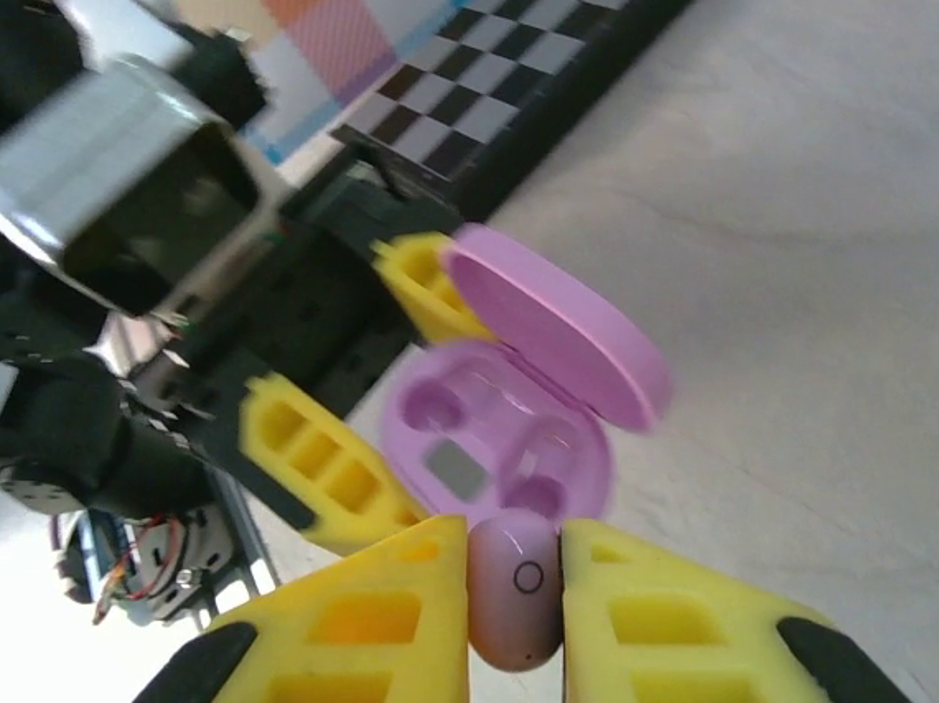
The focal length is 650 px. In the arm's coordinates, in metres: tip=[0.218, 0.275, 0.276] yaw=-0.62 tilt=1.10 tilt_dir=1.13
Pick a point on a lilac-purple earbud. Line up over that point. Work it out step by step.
Lilac-purple earbud: pixel (514, 591)
Spot straight below the gripper: (514, 554)
Error right in the image ≈ 0.002 m
Error up in the image ≈ -0.006 m
Image right, in the arm's axes = (cos(yaw), sin(yaw)) = (cos(-0.62), sin(-0.62)) = (0.814, -0.581)
Image up, in the arm's axes = (-sin(yaw), cos(yaw)) = (0.581, 0.814)
Move = error right · image right + error up · image up = 0.002 · (0.814, -0.581) + (-0.006) · (0.581, 0.814) = (-0.002, -0.006) m
New position = tip + move = (0.218, 0.275) + (-0.002, -0.006) = (0.216, 0.269) m
Distance to move = √((-0.002)² + (-0.006)²) = 0.006 m
Lined up before the move (within 0.02 m)? 0.006 < 0.02, so yes
